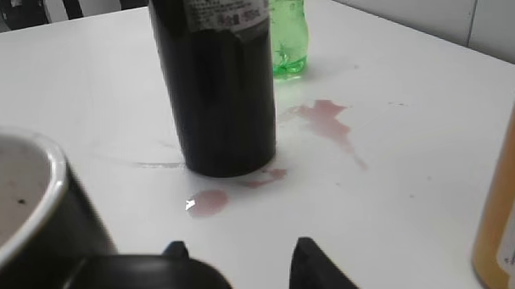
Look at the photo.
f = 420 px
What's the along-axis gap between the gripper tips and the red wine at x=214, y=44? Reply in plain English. Along the tool axis, the red wine at x=214, y=44 sits beyond the tool tip by 4 in.
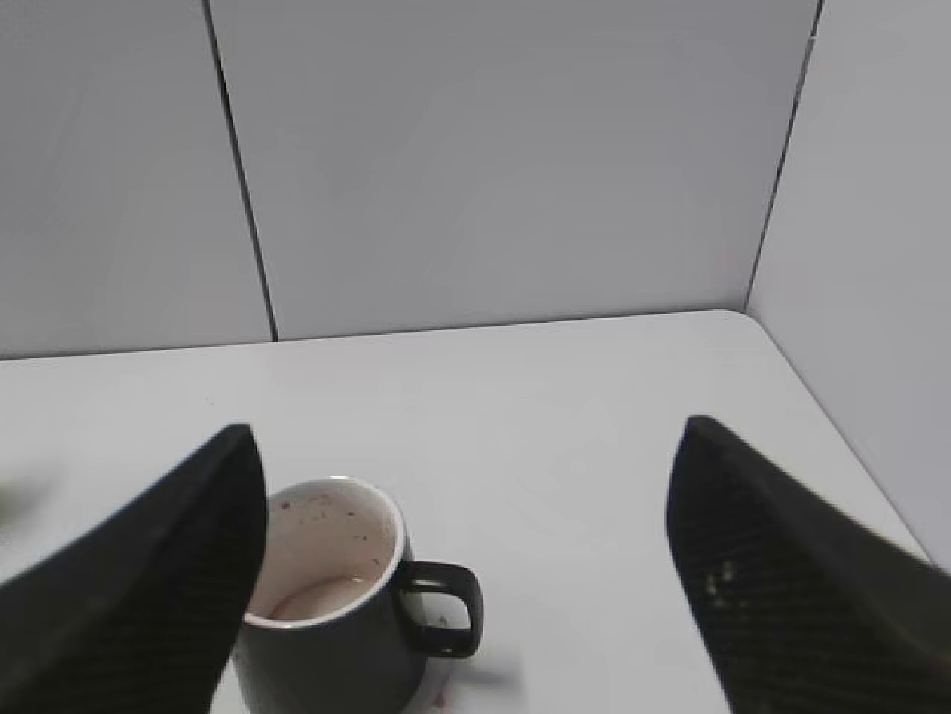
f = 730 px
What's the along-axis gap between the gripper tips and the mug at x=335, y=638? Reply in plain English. Along the tool axis, the mug at x=335, y=638 sits beyond the tool tip by 4 in.
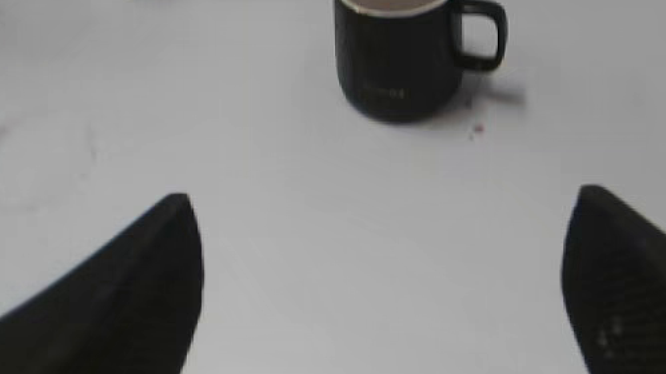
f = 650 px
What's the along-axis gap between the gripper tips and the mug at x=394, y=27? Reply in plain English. Along the tool axis, the mug at x=394, y=27 sits beyond the tool tip by 11 in.
